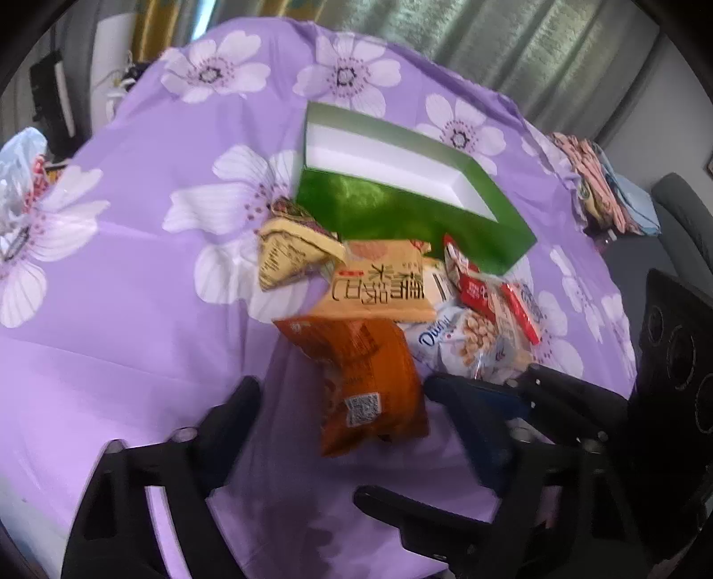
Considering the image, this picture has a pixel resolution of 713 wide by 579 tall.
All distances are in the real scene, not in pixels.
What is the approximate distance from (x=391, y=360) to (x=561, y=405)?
9.4 cm

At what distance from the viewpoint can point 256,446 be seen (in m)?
0.123

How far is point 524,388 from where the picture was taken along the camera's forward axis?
4.75 inches

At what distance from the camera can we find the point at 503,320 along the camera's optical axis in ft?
0.765

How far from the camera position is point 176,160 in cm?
22.5

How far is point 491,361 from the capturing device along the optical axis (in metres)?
0.168

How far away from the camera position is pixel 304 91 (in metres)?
0.441

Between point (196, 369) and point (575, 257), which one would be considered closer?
point (196, 369)

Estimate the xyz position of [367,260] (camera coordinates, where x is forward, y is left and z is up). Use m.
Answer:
(0.191, -0.009, 0.031)

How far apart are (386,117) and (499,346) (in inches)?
21.20

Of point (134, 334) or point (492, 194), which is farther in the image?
point (492, 194)

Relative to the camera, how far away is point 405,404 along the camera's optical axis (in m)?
0.123

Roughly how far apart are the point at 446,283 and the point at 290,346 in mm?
138

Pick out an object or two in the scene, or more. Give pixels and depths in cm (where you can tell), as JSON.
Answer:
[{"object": "green box", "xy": [401, 213], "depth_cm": 21.5}, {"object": "yellowish triangular packet", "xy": [290, 254], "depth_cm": 16.6}, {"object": "tan packet", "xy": [383, 290], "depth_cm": 17.0}, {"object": "plastic bag", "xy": [22, 169]}, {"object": "orange packet", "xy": [370, 378], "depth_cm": 12.2}]

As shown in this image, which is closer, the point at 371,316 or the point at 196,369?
the point at 196,369

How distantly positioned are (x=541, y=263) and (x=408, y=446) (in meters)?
0.409

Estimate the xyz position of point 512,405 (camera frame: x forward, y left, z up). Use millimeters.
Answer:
(116, -80, -51)

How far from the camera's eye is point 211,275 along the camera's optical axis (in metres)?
0.169
